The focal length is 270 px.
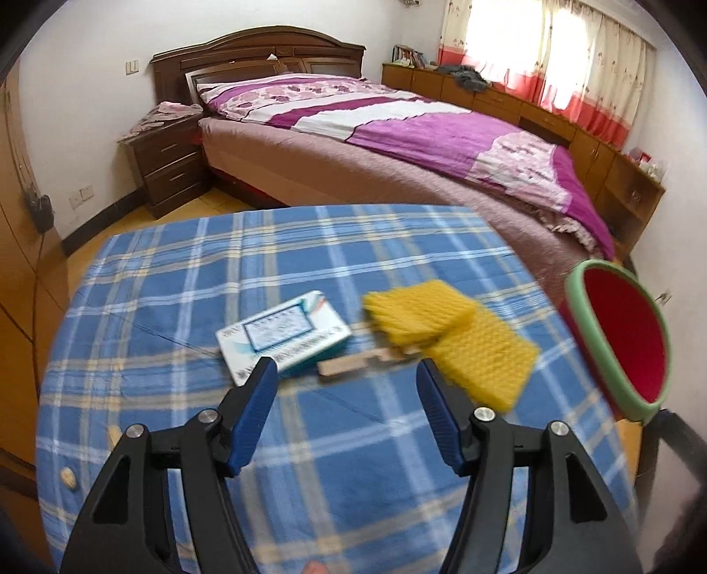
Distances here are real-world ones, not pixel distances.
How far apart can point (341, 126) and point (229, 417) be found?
3.355ft

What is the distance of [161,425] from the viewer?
0.144m

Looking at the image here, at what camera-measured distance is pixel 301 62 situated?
1.622m

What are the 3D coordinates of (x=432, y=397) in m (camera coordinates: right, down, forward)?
(0.031, 0.039, 0.093)

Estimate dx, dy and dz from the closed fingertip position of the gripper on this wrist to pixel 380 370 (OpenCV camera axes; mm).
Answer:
(23, 24, 67)

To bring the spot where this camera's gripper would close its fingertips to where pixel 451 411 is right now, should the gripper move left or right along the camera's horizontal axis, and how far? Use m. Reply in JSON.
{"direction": "right", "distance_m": 0.033}

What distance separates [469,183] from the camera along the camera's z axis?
0.662 metres

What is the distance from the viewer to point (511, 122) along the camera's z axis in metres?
2.041

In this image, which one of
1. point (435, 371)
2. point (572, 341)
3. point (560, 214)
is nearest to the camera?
point (435, 371)

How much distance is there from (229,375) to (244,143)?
1.179 metres

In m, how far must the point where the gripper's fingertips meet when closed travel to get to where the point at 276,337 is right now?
0.076

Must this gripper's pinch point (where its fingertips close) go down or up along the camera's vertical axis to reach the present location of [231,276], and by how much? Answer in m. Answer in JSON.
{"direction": "up", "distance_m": 0.050}

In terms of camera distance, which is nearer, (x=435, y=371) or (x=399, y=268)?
(x=435, y=371)

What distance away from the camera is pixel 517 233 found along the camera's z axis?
23.01 inches

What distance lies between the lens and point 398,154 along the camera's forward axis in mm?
747

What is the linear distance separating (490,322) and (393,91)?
243.4 centimetres

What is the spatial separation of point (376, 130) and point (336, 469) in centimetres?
94.1

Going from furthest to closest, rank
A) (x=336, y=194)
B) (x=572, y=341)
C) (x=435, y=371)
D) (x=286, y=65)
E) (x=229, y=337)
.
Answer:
(x=286, y=65)
(x=336, y=194)
(x=572, y=341)
(x=229, y=337)
(x=435, y=371)

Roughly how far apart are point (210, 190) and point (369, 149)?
1.157 metres

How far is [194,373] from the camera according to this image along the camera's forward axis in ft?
0.581

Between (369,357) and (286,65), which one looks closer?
(369,357)

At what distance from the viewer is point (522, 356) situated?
192 mm

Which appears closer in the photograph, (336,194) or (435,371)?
(435,371)

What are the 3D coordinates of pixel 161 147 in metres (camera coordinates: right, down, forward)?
(-1.021, -0.780, 1.046)

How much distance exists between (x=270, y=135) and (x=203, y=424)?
114.2cm

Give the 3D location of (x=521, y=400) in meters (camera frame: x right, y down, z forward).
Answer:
(0.143, 0.090, 0.181)

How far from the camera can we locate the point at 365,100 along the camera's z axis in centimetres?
138.4
